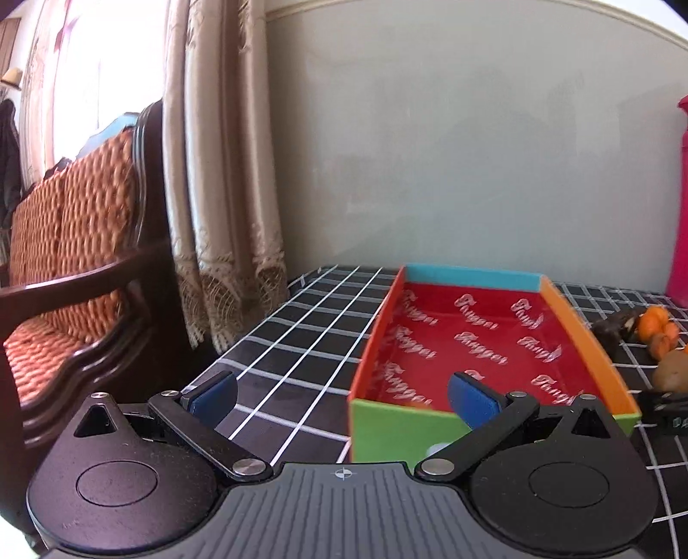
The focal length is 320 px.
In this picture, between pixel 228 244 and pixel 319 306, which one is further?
pixel 228 244

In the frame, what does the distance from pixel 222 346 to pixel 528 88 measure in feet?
2.321

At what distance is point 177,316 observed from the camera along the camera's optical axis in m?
0.607

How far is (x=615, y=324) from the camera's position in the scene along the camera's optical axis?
0.904 feet

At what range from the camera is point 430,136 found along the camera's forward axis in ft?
1.565

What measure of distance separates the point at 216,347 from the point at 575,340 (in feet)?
1.815

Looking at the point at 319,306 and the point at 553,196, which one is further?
the point at 553,196

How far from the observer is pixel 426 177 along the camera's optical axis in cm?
50.5

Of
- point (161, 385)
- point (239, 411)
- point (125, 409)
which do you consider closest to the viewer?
point (125, 409)

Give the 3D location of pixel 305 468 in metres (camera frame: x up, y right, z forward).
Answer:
(-0.036, -0.008, 0.061)

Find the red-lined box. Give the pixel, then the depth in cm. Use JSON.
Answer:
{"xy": [403, 434], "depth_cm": 14.6}

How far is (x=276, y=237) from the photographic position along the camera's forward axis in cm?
56.9

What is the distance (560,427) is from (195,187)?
21.51 inches

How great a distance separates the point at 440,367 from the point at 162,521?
0.256m

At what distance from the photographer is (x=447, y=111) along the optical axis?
0.451m

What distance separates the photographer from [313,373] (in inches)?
10.73

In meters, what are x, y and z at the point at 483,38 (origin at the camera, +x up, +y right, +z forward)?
(0.439, 0.237, 0.374)

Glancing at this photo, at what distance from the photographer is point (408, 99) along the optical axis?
0.465 metres
